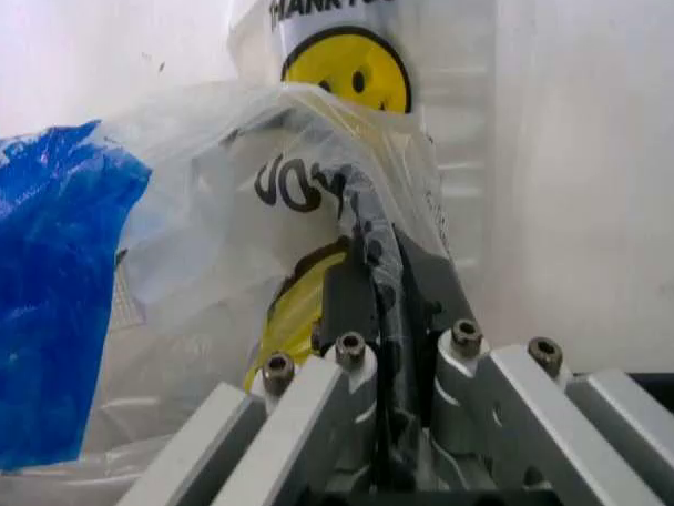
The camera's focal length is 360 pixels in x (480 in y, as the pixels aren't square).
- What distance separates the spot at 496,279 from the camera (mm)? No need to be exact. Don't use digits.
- Four hundred fifty-eight millimetres
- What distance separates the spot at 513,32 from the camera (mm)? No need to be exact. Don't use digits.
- Three hundred forty-five millimetres
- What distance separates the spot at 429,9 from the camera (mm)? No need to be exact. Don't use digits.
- Three hundred thirty-two millimetres
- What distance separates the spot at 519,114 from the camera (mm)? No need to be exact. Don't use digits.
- Three hundred seventy-four millimetres
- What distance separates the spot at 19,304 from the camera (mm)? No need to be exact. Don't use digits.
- One hundred twenty-eight millimetres
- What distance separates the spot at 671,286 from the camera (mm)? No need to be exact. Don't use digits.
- Four hundred thirteen millimetres
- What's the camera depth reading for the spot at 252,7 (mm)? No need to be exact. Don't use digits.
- Three hundred fifty-six millimetres
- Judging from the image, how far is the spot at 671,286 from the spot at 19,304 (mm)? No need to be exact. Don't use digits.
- Five hundred eighty millimetres
